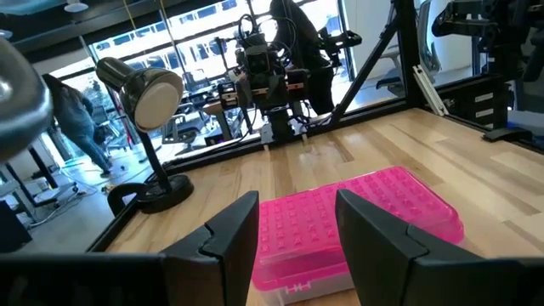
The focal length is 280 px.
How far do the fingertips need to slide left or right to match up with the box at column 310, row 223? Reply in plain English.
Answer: My estimate is 2.9 centimeters to the right.
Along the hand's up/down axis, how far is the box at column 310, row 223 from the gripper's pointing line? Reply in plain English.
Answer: That's 11.5 centimeters down, gripper frame.
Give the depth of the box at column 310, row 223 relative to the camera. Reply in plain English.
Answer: I'd say 29.9 centimeters.
